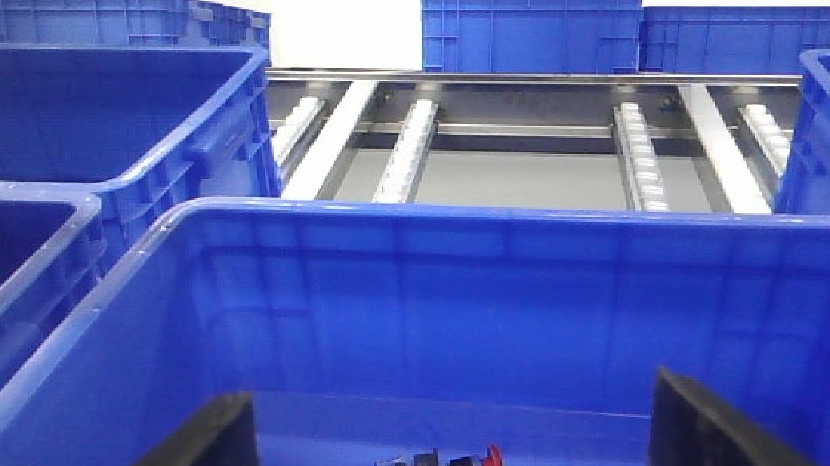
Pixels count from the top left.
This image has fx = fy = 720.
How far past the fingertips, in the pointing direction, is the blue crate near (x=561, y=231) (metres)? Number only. 0.307
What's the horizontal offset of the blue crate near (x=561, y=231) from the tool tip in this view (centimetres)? right by 7.2
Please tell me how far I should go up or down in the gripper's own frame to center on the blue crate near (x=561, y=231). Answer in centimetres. down by 7.6
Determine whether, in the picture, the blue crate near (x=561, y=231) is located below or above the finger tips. above
